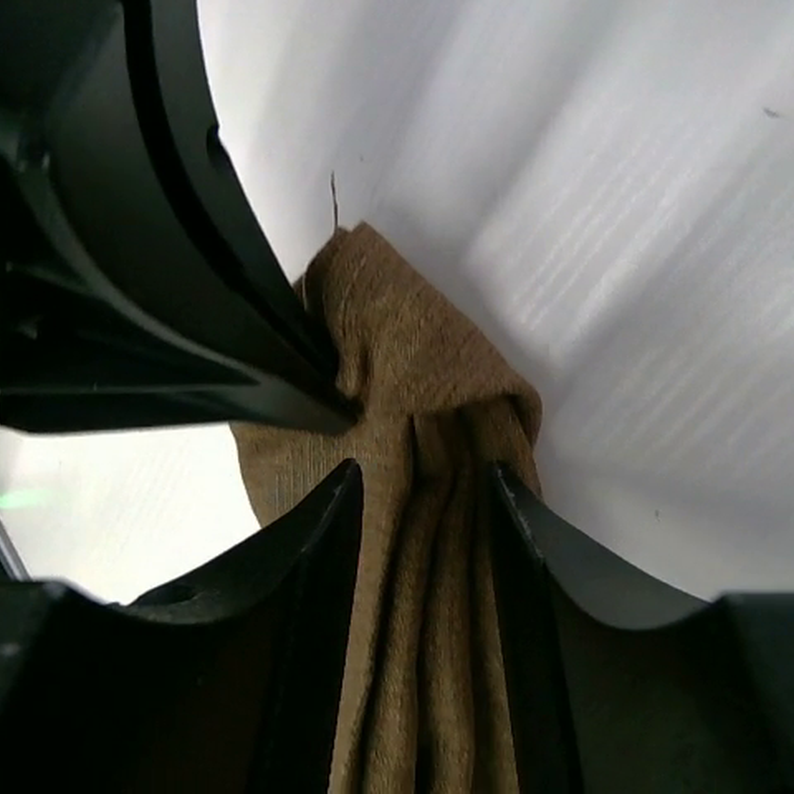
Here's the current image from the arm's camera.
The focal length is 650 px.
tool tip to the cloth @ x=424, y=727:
59 millimetres
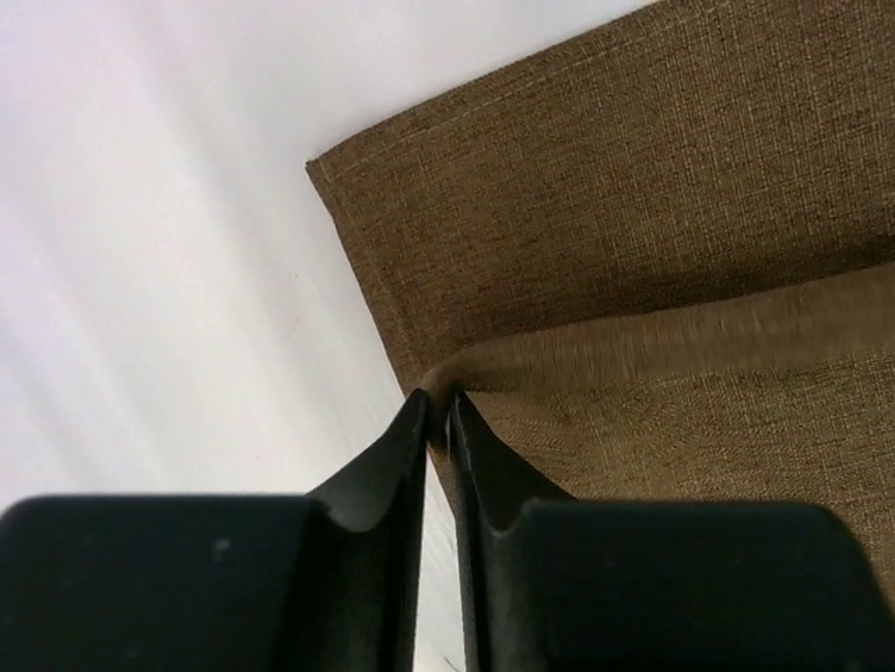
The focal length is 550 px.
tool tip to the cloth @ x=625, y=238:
69 millimetres
